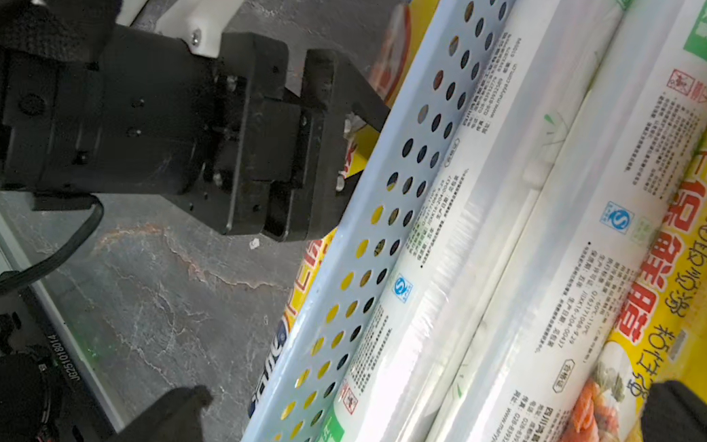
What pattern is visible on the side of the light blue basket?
Rows of round holes
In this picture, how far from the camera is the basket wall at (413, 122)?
18.3 centimeters.
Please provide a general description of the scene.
A black robotic gripper is positioned at the side of a light blue plastic basket resting on a dark grey, marble-like surface. The basket holds white rolls in printed packaging, with a yellow package bearing red lettering beside them. Part of another black device is visible at the lower left.
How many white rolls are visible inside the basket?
There are two white rolls visible inside the basket.
